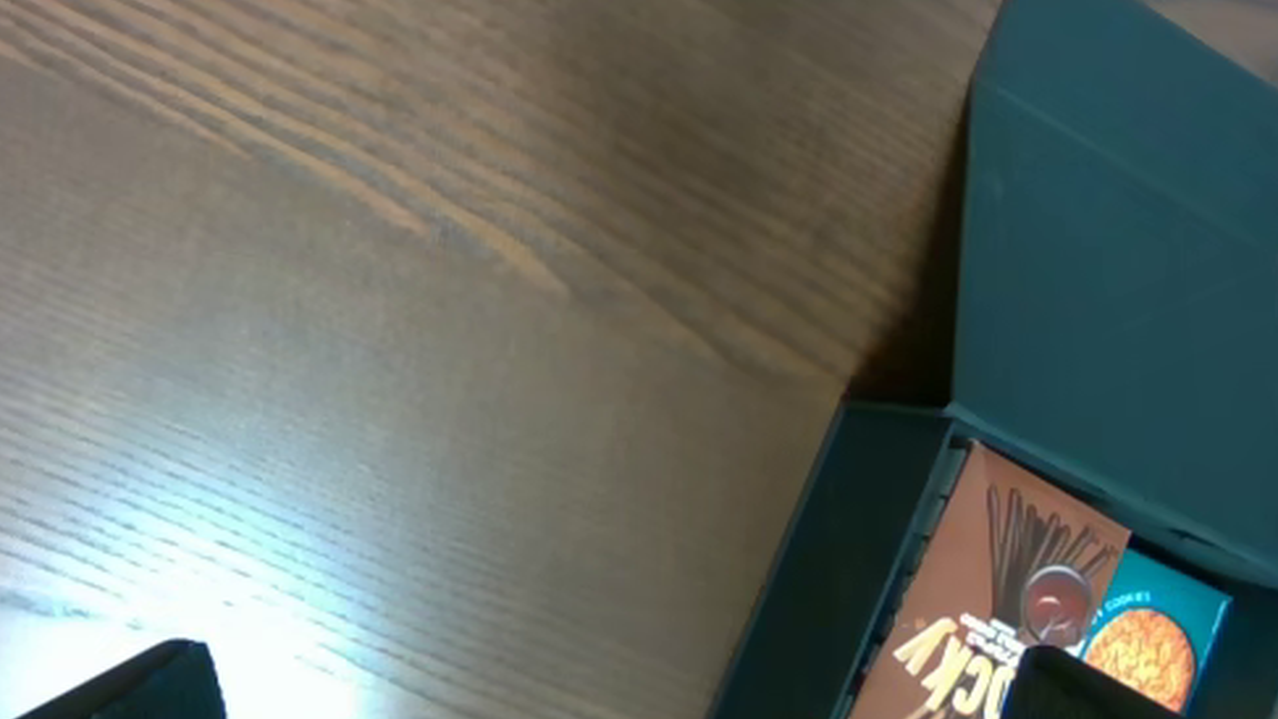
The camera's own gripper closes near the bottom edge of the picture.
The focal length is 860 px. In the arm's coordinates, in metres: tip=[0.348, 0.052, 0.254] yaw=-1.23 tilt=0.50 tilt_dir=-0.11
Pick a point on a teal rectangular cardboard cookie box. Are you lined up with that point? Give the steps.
Teal rectangular cardboard cookie box: at (1142, 153)
Going straight down, the gripper lands at: (452, 458)
Gap right in the picture ≈ 0.330 m
Gap up in the picture ≈ 0.148 m
Picture right, in the arm's axes = (cos(yaw), sin(yaw)) = (cos(-1.23), sin(-1.23)) = (0.334, -0.942)
Picture up, in the arm's axes = (-sin(yaw), cos(yaw)) = (0.942, 0.334)
Move = gap right × picture right + gap up × picture up = 0.330 × (0.334, -0.942) + 0.148 × (0.942, 0.334) = (0.250, -0.261) m
Goal = tip + move = (0.348, 0.052) + (0.250, -0.261) = (0.598, -0.209) m
Distance to move = √(0.250² + (-0.261)²) = 0.361 m
Lined up (within 0.02 m)? 0.361 ≥ 0.02, so no
